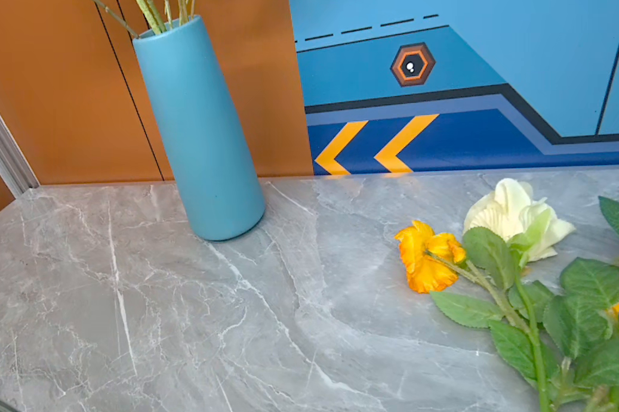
**Question:** With focus locked on the vase at pixel (x=193, y=108), does the bright green stem at pixel (x=615, y=393) sit behind the focus or in front of the focus? Answer in JSON.
**Answer:** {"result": "in front of the focus"}

**Question:** With x increasing rightward in the image, would sorting the list [the vase at pixel (x=193, y=108), the bright green stem at pixel (x=615, y=393)] by ascending x leave it unchanged? Answer in JSON.
**Answer:** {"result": "yes"}

**Question:** If one sentence says the vase at pixel (x=193, y=108) is not left of centre and another says the vase at pixel (x=193, y=108) is not right of centre, which sentence is correct, the second or the first? Answer in JSON.
**Answer:** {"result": "the second"}

